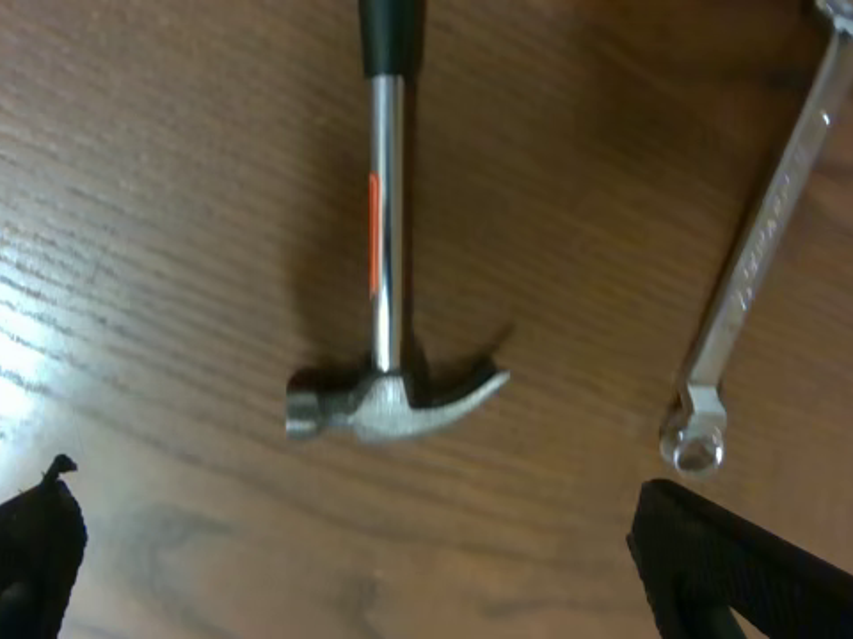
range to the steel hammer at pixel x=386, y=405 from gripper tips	73 millimetres
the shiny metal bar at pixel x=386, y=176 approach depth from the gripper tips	86 millimetres
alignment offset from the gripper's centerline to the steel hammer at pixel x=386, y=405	10 millimetres right; 21 millimetres down
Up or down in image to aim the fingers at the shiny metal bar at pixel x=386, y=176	up
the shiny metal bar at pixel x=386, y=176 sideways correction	9 millimetres right
